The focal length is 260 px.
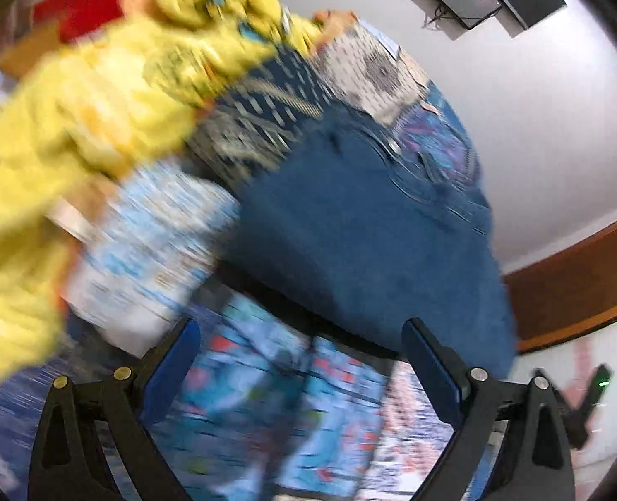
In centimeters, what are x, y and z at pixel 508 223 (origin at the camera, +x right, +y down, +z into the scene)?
(157.5, -20.8, 154.0)

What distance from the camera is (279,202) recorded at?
16.7cm

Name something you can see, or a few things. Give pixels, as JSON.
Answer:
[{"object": "bedspread", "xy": [284, 418]}]

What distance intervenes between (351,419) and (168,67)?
31.9cm

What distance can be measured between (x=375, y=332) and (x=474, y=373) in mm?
119

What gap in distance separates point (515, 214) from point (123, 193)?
216.0cm

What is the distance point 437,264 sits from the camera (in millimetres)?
239

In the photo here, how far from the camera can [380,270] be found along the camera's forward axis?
0.20 meters

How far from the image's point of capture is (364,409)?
162mm

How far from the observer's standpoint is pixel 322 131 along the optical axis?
0.729ft

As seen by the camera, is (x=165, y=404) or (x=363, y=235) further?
(x=363, y=235)

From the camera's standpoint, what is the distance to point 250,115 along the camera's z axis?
0.18 meters

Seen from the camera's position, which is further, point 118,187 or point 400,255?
point 400,255

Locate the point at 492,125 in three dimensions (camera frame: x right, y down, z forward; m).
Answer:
(1.078, -0.723, 1.063)

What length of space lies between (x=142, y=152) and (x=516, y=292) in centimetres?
244.0

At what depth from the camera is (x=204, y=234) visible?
169 mm

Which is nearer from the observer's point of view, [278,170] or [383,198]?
[278,170]

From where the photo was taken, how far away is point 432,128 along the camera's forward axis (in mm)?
468
